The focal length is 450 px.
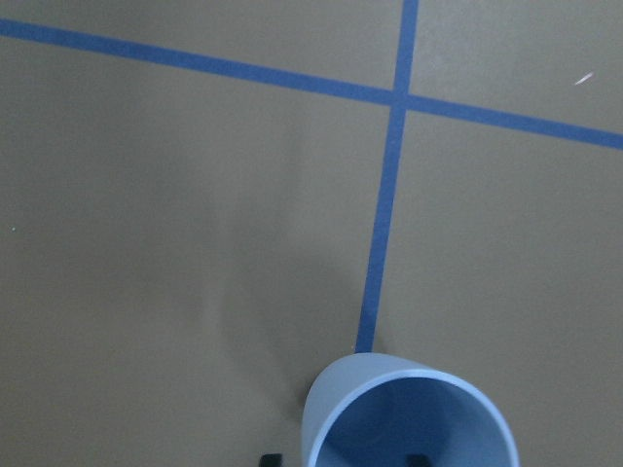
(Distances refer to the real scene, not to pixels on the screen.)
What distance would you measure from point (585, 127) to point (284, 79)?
215 millimetres

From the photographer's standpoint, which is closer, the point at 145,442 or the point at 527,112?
the point at 145,442

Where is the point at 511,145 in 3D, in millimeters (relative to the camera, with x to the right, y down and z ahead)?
(138, -63, 313)

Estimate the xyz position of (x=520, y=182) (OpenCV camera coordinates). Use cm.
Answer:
(14.3, -3.7, 31.1)

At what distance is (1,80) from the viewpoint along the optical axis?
0.276 metres

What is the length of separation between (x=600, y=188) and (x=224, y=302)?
27.1cm

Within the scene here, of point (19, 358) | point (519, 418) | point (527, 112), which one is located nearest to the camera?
point (19, 358)

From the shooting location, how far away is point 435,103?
0.307 meters

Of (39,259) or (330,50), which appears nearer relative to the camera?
(39,259)

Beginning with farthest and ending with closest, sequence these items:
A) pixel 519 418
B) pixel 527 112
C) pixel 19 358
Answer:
pixel 527 112, pixel 519 418, pixel 19 358

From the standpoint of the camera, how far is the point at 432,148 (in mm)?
306

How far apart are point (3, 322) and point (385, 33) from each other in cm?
30.2

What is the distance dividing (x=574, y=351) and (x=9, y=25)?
0.422m

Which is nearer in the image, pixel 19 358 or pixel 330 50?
pixel 19 358

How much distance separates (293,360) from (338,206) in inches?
4.03

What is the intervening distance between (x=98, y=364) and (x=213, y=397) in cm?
7.1

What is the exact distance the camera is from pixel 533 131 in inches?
12.42

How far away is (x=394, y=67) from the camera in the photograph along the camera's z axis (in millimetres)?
306

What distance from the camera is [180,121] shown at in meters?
0.287

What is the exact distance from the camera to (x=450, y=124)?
0.309 metres

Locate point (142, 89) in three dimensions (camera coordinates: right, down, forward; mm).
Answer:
(-107, -93, 286)

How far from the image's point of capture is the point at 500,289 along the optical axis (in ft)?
0.999

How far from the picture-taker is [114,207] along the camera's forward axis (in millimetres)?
279
